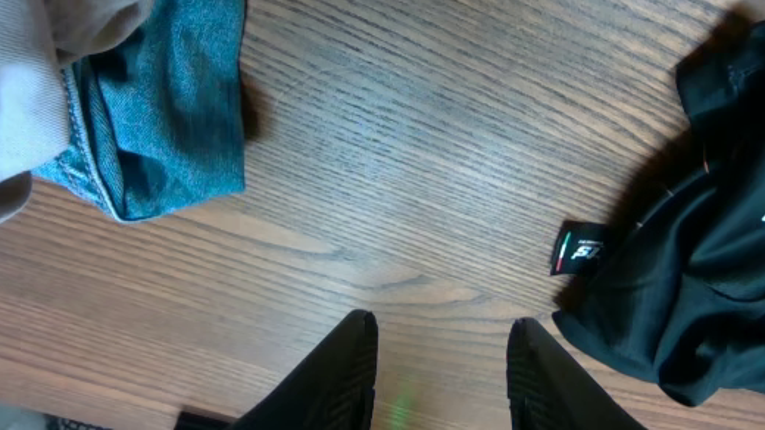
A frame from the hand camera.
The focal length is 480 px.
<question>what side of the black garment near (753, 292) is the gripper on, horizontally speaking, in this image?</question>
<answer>Left.</answer>
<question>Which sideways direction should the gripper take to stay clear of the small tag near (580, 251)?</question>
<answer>Left.</answer>
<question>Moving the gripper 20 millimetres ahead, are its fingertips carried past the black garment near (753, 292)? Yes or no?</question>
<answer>No.</answer>
